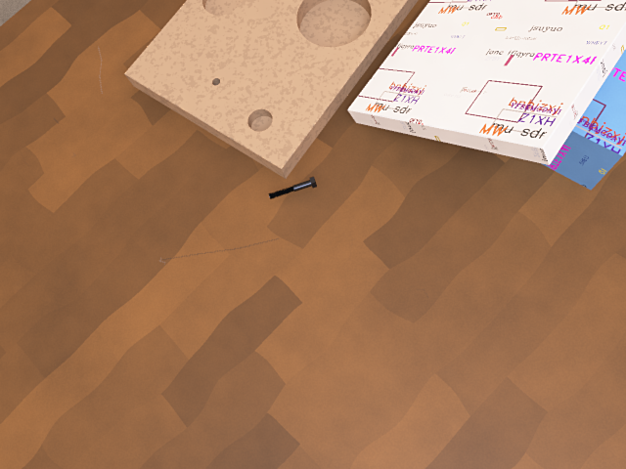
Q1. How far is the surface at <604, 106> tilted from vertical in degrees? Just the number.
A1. 90

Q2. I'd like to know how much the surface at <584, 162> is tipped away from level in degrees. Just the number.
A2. 90

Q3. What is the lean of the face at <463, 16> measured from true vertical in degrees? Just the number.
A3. 59

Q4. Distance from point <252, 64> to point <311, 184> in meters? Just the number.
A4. 0.09

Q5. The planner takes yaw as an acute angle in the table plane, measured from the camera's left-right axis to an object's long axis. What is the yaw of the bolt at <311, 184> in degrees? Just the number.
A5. 17

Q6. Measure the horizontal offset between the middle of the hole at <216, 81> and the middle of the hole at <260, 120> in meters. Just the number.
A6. 0.04

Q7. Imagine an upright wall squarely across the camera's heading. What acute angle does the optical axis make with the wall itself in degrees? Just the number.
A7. 19

